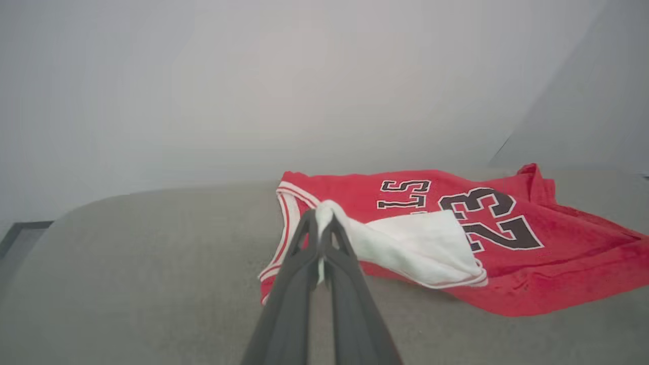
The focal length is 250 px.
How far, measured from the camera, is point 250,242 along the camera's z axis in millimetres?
295

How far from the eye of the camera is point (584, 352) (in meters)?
0.233

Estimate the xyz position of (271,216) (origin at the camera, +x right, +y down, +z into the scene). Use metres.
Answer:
(-0.069, 0.054, 0.324)

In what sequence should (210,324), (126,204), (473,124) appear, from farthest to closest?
(473,124) → (126,204) → (210,324)

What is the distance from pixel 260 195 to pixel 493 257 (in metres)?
0.291

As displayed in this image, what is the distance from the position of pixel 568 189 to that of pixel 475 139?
0.758ft

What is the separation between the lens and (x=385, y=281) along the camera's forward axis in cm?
26.4

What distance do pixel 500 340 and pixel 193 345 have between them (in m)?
0.296

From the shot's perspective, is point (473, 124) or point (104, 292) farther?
point (473, 124)

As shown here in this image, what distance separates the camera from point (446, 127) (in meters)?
0.580

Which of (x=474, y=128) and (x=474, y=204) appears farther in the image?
(x=474, y=128)

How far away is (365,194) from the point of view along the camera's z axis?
0.332 m

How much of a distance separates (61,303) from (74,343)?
51 millimetres

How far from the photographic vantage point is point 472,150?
2.125ft

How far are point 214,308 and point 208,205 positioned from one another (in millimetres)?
137

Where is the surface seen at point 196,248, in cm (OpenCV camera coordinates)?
(-14.9, 8.6, 28.7)

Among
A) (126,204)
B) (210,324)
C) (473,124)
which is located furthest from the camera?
(473,124)

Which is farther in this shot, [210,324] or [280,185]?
[280,185]

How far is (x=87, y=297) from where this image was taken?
0.796 feet

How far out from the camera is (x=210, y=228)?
1.005 ft

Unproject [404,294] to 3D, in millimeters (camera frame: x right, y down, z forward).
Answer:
(86, 128, 261)

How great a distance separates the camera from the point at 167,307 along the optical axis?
23.9 centimetres
